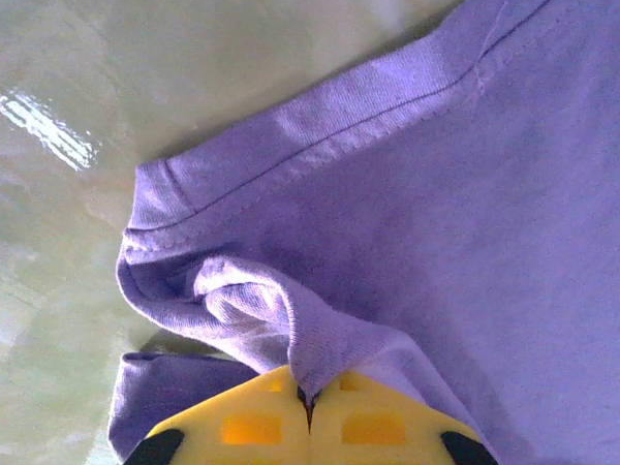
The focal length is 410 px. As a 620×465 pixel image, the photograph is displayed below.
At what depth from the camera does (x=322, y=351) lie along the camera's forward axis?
85mm

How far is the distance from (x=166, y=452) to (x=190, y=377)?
9.0 centimetres

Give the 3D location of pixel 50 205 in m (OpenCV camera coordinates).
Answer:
(-0.068, -0.007, 0.105)

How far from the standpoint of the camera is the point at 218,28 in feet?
0.291

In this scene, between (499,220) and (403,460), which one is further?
(499,220)

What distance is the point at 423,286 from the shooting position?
149 millimetres

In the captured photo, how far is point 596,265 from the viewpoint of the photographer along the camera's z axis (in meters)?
0.163

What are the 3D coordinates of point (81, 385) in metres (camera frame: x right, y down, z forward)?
(-0.084, 0.057, 0.147)

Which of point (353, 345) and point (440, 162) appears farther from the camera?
point (440, 162)

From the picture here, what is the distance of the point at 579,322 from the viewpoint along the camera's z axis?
0.598 feet

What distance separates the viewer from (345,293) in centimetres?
14.2

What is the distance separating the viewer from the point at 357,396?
0.244 ft

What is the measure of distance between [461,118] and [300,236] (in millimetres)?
57

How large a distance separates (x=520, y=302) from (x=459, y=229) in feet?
0.178

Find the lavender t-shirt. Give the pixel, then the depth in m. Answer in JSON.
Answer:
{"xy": [471, 215], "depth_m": 0.135}

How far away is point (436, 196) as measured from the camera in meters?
0.127

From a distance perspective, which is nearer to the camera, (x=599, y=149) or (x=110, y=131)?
(x=110, y=131)
